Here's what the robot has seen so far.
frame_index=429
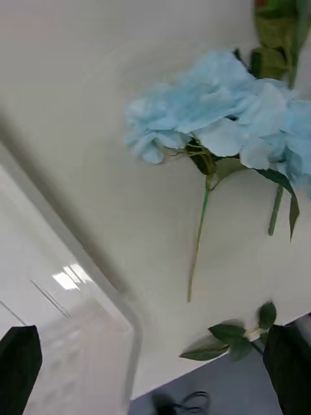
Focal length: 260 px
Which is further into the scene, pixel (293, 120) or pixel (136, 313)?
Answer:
pixel (136, 313)
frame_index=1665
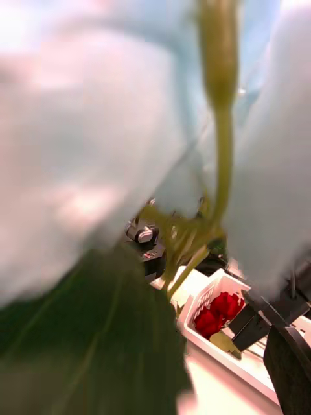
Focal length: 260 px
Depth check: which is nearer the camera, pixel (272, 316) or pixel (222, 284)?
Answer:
pixel (272, 316)
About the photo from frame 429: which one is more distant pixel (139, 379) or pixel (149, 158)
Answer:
pixel (139, 379)
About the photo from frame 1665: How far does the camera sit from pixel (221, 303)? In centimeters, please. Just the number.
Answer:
69.3
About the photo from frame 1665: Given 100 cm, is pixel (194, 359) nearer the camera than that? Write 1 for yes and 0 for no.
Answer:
1
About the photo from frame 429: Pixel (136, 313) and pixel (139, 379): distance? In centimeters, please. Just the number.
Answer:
13.4
